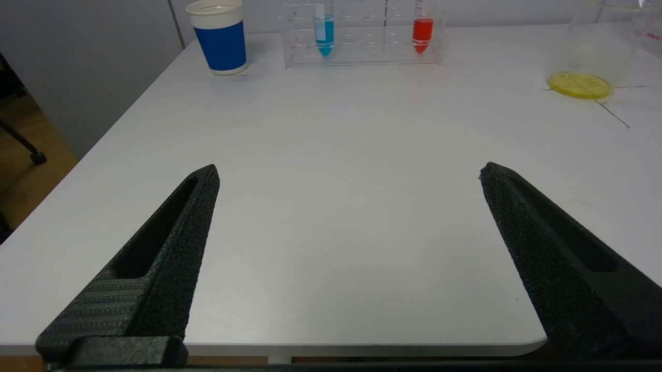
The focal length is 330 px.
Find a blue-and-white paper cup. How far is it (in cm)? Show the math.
Pixel: (217, 16)
Endpoints: (198, 38), (243, 35)
Size in pixels = sqrt((243 - 198)^2 + (38 - 35)^2) = 45 px
Physical size: about 6.5 cm
Depth = focal length * physical size / size in pixels = 330 * 6.5 / 45 = 47.7 cm
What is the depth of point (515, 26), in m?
0.624
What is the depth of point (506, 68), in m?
0.489
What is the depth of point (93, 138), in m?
0.942
